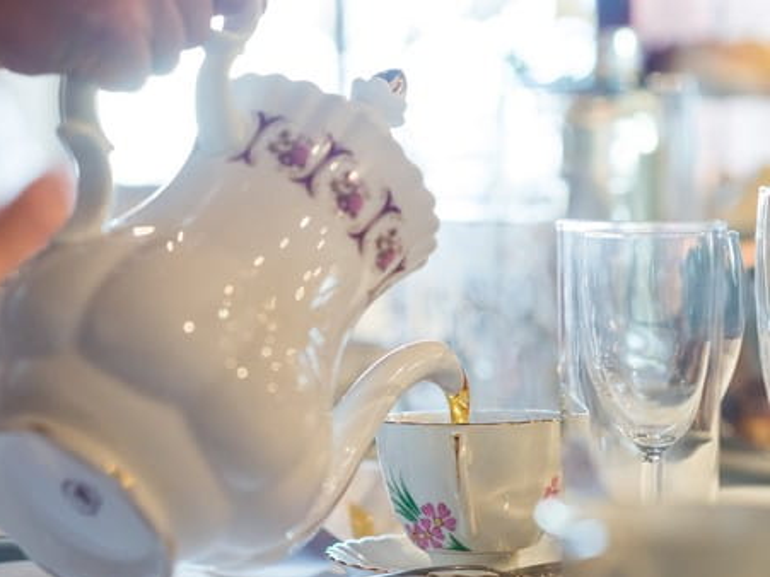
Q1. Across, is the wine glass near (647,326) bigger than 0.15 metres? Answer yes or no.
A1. no

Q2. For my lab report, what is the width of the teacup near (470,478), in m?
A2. 0.09 metres

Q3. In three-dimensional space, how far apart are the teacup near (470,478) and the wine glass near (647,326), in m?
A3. 0.12 metres

